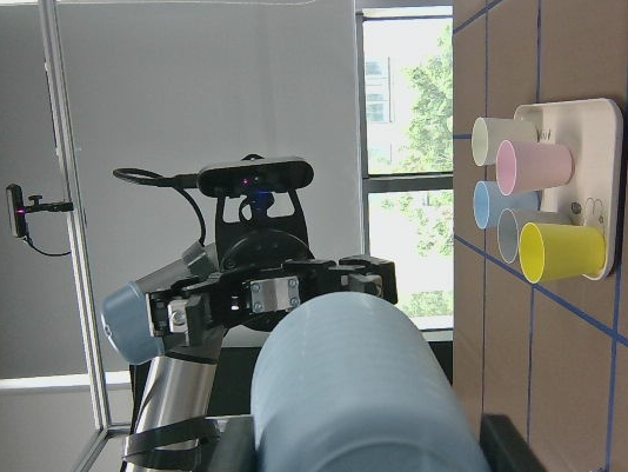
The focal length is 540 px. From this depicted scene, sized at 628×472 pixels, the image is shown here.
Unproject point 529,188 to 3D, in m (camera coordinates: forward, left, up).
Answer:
(0.732, -0.294, 0.064)

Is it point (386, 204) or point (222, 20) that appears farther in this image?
point (386, 204)

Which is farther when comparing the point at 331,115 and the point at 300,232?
the point at 331,115

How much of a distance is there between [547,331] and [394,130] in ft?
5.988

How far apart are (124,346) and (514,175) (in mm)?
529

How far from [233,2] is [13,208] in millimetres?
1391

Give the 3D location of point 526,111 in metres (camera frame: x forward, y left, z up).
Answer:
(0.840, -0.331, 0.195)

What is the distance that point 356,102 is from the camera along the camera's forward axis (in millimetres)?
2336

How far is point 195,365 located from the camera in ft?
2.018

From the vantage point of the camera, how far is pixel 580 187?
27.83 inches

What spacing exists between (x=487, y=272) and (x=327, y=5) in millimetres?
1559

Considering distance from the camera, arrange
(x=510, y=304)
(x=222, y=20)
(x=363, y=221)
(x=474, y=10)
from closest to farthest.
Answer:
1. (x=510, y=304)
2. (x=474, y=10)
3. (x=222, y=20)
4. (x=363, y=221)

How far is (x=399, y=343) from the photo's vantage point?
15.5 cm

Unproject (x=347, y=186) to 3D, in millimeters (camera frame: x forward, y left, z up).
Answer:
(2425, -150, 220)

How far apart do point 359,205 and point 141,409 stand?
6.201 feet

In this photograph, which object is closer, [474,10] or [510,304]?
[510,304]

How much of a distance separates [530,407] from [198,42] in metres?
1.924

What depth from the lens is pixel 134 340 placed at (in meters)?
0.503

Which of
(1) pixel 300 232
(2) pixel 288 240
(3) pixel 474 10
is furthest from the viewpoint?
(3) pixel 474 10

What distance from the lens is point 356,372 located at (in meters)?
0.134

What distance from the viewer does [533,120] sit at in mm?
828

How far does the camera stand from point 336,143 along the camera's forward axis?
2.378 m

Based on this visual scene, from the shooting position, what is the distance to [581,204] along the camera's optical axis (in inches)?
27.79
